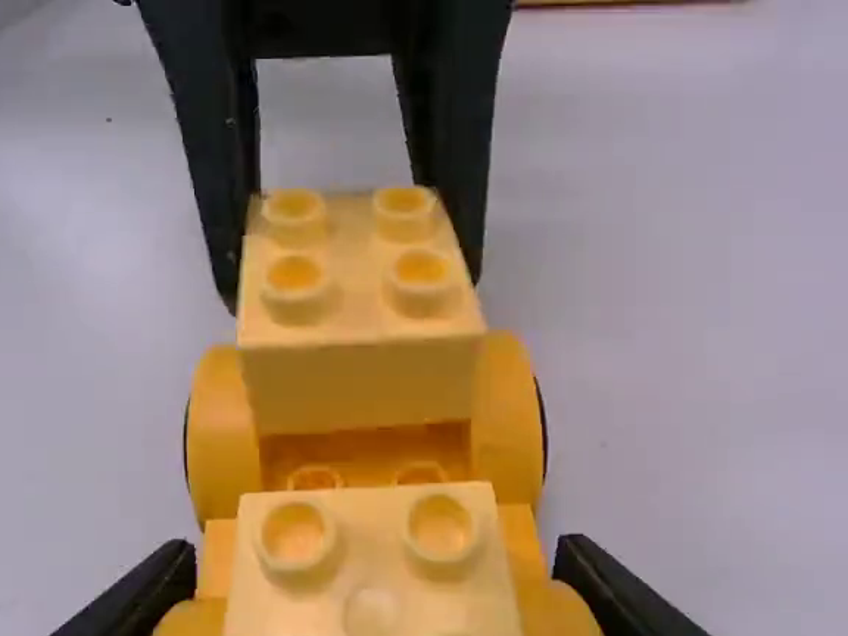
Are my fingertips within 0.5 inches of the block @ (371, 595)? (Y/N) N.
